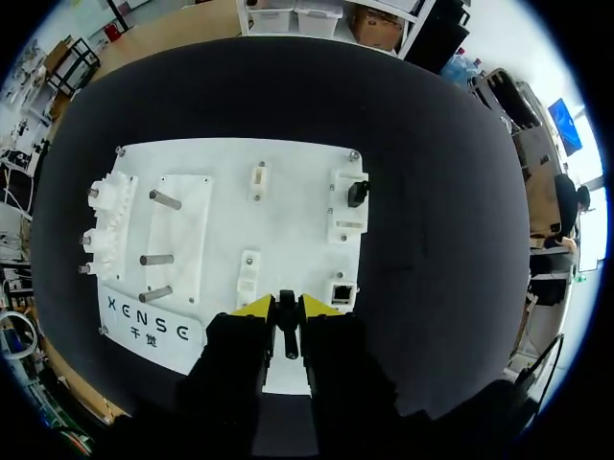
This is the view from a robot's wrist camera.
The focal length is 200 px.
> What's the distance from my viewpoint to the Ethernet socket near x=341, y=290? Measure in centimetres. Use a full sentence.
Relative to the camera, the Ethernet socket near x=341, y=290 sits at a depth of 15.4 cm.
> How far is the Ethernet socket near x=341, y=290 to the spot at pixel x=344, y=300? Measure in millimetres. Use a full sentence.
The Euclidean distance from the Ethernet socket near x=341, y=290 to the spot at pixel x=344, y=300 measures 9 mm.
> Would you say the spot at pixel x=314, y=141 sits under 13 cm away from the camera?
No.
